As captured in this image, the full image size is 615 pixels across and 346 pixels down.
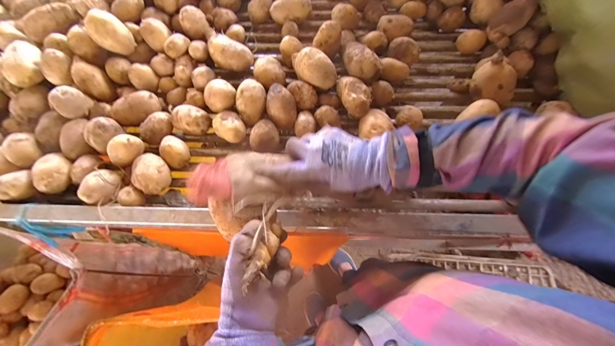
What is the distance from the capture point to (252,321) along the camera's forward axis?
0.271 metres

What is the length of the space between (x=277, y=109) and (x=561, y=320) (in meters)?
0.411

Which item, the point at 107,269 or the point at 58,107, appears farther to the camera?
the point at 107,269

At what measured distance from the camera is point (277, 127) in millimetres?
472

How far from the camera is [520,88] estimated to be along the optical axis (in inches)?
19.52

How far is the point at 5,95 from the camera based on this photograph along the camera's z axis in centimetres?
49.3

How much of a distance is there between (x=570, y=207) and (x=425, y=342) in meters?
0.161

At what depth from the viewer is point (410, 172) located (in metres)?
0.294

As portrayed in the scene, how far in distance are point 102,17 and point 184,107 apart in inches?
8.19

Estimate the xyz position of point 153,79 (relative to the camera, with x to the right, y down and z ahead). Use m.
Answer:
(-0.296, -0.180, 0.499)

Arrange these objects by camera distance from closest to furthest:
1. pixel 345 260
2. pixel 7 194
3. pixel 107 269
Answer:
pixel 7 194 → pixel 107 269 → pixel 345 260

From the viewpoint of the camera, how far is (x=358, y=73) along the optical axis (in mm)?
458

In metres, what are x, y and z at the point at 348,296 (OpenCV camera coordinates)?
(0.071, 0.215, 0.453)

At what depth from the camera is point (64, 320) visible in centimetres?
52.9

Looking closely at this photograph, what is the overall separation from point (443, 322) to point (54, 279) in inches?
31.63

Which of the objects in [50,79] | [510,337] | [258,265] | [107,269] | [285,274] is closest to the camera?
[510,337]

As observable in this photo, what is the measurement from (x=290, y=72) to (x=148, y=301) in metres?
0.823

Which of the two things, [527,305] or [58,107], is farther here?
[58,107]

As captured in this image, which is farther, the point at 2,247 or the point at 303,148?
the point at 2,247

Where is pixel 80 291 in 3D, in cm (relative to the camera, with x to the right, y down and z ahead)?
(-46.8, 24.4, 53.6)

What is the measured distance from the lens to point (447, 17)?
0.514 metres

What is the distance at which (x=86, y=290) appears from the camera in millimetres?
558

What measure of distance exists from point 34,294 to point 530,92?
3.681ft
